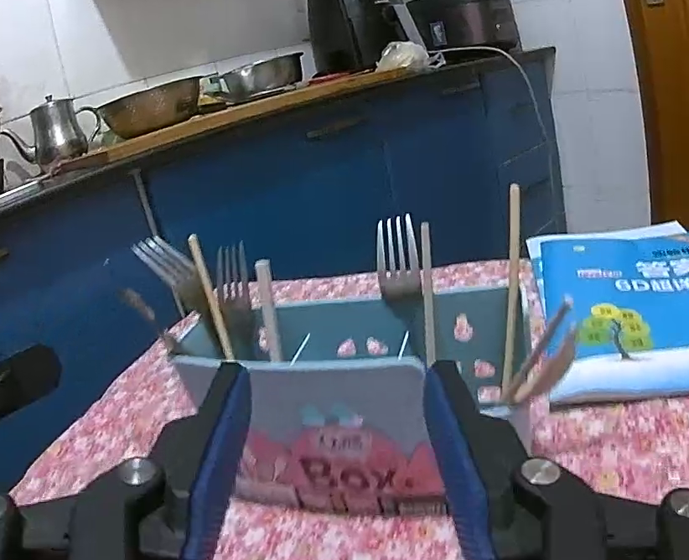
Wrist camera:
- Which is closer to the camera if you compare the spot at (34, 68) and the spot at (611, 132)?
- The spot at (34, 68).
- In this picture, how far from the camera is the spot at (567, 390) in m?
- 0.311 m.
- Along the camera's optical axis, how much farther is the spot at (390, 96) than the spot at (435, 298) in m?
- 0.685 m.
